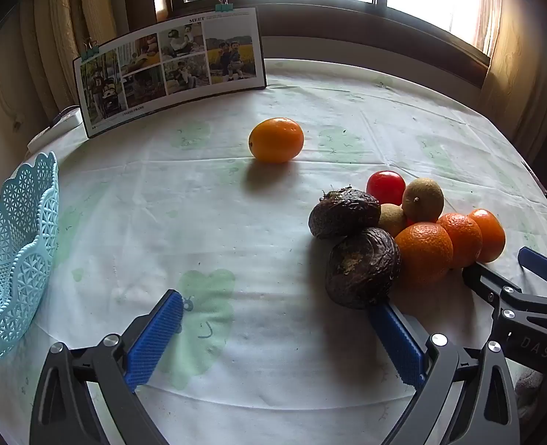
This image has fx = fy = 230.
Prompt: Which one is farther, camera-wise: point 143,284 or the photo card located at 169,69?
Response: The photo card located at 169,69 is the farther one.

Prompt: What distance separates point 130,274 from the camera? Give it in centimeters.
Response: 12.1 cm from the camera.

